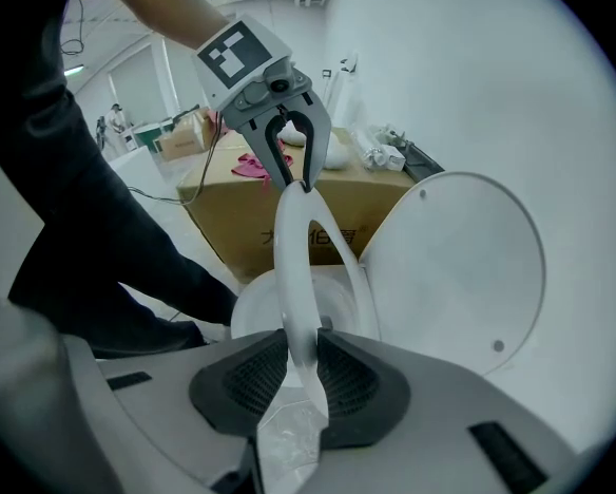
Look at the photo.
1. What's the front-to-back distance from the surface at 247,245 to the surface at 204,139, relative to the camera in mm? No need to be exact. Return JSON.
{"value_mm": 1334}
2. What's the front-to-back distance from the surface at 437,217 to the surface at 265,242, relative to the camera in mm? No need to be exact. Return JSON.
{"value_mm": 315}
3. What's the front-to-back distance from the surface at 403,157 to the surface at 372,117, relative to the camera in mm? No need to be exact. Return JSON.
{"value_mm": 362}
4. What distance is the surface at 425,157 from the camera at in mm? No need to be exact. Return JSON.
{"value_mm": 451}
